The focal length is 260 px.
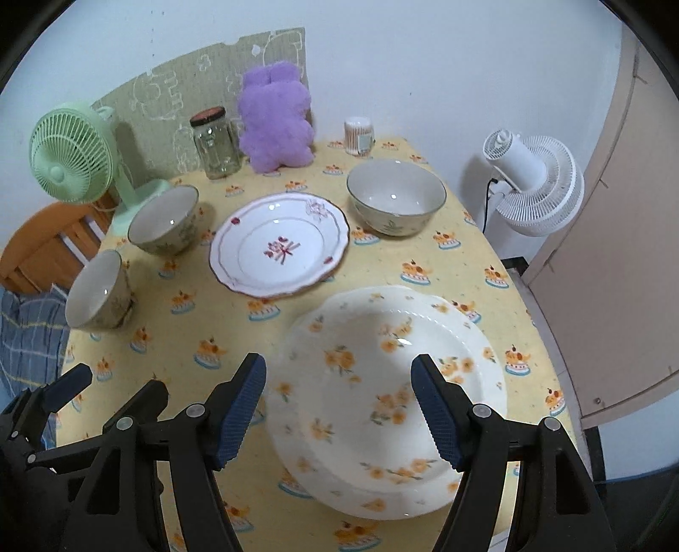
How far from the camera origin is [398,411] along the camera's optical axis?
8.20 inches

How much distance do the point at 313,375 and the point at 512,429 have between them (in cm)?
16.8

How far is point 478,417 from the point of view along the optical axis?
0.225 feet

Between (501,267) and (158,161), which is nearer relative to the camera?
(501,267)

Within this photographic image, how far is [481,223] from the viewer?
2.016 feet

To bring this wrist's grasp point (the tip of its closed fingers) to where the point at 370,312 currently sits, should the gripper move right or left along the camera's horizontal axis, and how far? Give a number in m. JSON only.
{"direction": "right", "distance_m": 0.029}

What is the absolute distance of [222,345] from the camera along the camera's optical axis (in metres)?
0.262

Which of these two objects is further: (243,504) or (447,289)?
(447,289)

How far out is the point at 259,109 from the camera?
0.360m

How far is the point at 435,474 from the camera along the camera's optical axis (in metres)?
0.159

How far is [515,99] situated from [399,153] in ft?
1.401

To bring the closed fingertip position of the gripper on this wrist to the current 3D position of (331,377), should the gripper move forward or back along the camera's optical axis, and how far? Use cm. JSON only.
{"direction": "forward", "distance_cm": 9.1}

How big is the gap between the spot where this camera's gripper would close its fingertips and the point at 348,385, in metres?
0.102

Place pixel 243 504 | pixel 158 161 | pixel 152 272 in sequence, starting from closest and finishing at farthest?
pixel 243 504
pixel 152 272
pixel 158 161

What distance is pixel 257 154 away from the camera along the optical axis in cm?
41.1

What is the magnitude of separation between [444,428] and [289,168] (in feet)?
1.600

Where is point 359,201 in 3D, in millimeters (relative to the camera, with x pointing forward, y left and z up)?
(277, -25, 99)

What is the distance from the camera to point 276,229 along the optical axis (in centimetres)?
34.8

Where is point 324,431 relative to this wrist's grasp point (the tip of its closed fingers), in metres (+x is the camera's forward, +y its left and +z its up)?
(0.064, 0.012, -0.079)

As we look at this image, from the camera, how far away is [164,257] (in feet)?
1.118

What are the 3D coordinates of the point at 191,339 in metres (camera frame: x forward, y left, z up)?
(0.266, 0.169, -0.056)

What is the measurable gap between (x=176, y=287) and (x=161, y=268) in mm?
59

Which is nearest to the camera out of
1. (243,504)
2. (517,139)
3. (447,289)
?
(243,504)

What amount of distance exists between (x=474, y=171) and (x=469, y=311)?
589 millimetres

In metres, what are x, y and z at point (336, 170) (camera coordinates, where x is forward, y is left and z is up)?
(0.436, 0.001, 0.216)

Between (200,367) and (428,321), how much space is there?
0.240 metres
